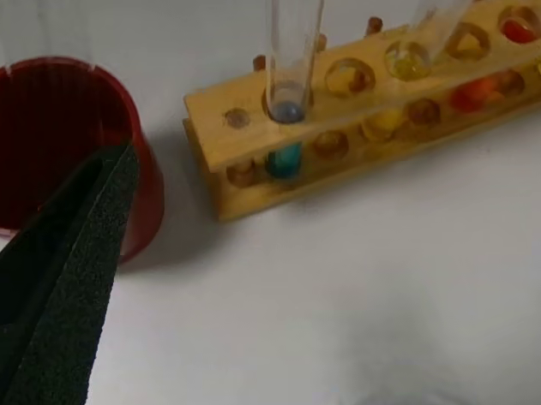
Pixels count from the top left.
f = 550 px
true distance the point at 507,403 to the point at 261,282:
14.1 cm
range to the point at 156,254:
30.9 cm
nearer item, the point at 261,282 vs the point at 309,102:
the point at 309,102
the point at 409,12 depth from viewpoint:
35.9 cm
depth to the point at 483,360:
28.7 cm
